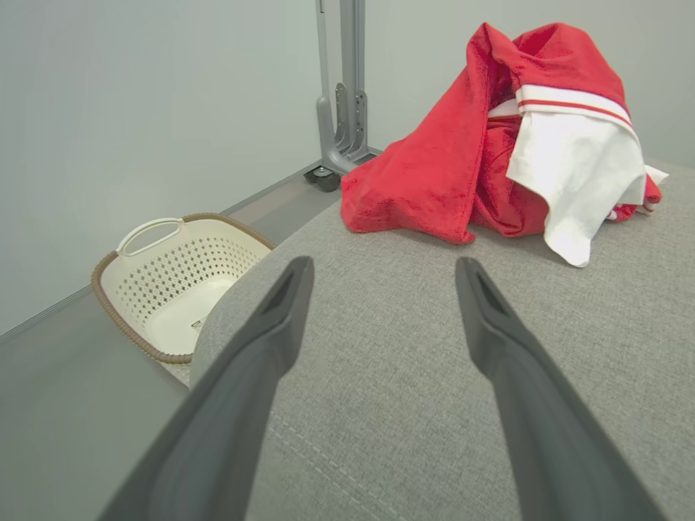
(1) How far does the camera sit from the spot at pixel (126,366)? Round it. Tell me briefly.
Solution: Maybe 63 centimeters.
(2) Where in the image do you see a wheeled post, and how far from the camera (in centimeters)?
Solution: (344,87), 85 centimeters
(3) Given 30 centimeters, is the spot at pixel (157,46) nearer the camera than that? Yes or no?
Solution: no
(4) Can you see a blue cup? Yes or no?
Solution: no
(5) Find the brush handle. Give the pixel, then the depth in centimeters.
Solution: I can't find the brush handle in this picture.
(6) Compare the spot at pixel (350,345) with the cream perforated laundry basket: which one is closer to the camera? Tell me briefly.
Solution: The spot at pixel (350,345).
